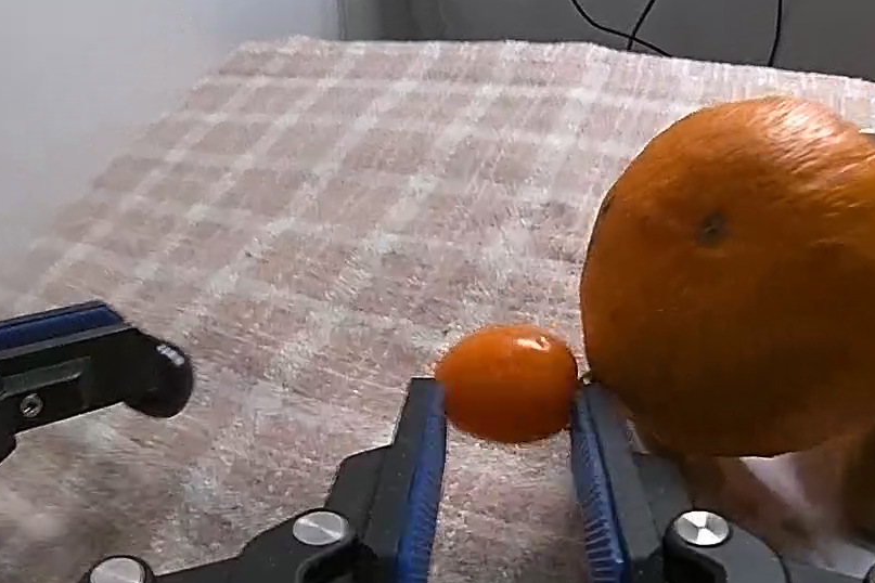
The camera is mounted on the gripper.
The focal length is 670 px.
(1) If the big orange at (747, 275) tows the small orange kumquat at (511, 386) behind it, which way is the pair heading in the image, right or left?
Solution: right
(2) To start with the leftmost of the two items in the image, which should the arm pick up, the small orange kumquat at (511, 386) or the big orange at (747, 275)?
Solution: the small orange kumquat
